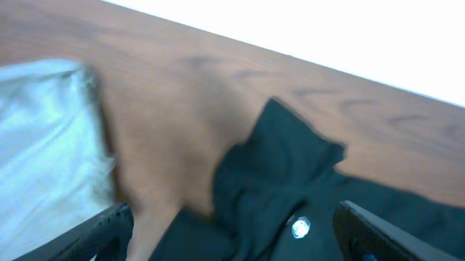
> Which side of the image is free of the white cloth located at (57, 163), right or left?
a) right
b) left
a) right
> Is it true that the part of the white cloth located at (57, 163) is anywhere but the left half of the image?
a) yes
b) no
b) no
